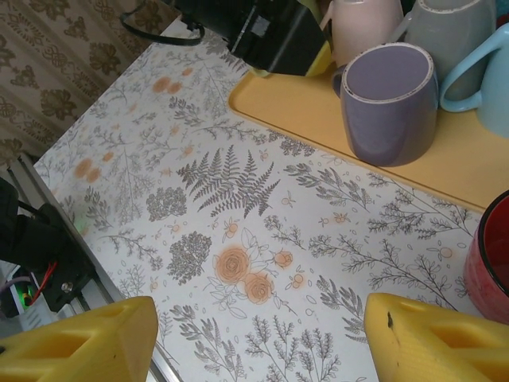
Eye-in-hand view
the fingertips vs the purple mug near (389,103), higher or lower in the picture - lower
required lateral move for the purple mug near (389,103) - right
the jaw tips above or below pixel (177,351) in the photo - above
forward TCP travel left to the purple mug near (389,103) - 19 cm
